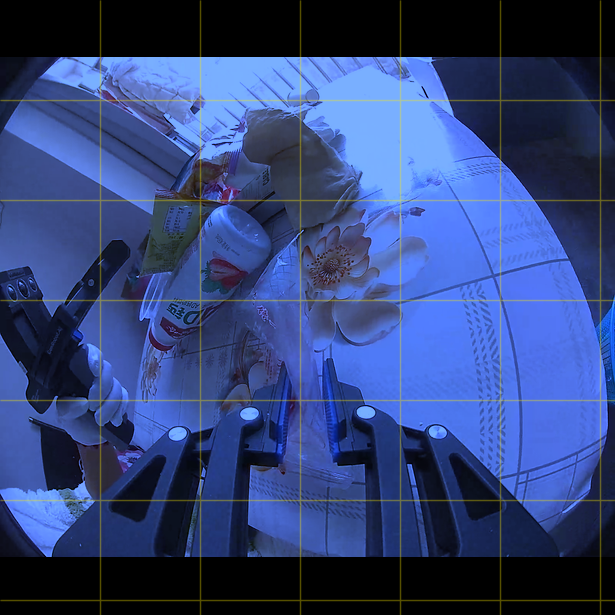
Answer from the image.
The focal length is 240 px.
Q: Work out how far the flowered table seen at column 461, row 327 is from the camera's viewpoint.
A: 9.2 centimeters.
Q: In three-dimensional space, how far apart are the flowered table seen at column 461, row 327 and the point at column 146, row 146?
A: 149.9 centimeters.
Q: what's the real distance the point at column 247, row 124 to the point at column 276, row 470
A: 32.6 centimeters.
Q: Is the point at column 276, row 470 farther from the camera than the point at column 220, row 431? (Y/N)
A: Y.
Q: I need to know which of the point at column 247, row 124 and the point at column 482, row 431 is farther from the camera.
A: The point at column 247, row 124.
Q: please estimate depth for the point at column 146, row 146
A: 83.0 centimeters.
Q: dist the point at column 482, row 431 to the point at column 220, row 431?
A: 10.3 centimeters.
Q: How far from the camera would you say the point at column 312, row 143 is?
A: 20.3 centimeters.
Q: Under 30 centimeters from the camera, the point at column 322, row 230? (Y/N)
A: Y.
